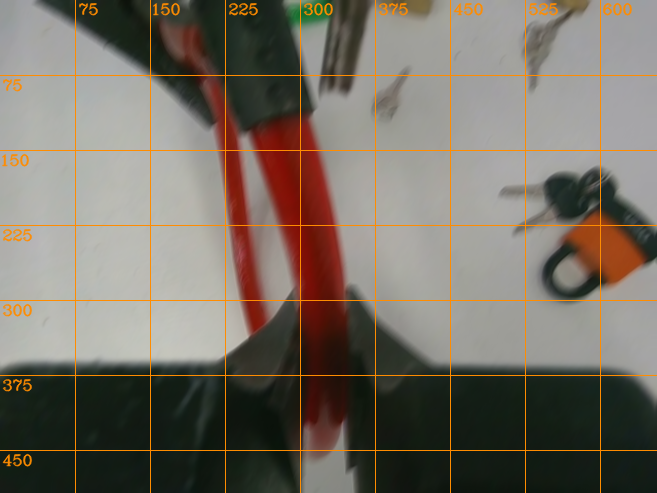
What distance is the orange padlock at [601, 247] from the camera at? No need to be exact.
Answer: about 25 cm
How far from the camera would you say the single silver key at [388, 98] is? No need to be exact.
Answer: about 30 cm
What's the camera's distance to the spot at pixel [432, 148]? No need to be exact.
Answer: about 29 cm
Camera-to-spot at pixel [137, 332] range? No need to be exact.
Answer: about 26 cm
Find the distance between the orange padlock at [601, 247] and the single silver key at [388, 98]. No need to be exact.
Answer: about 18 cm
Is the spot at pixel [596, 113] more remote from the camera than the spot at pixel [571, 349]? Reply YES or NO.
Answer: YES
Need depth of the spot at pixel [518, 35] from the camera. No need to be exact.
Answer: about 32 cm
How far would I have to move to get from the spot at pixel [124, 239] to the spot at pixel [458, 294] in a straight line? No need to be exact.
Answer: about 23 cm
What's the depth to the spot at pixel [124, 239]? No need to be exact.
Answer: about 28 cm
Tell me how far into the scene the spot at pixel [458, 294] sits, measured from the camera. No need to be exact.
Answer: about 26 cm
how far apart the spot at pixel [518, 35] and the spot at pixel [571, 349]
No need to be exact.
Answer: about 25 cm
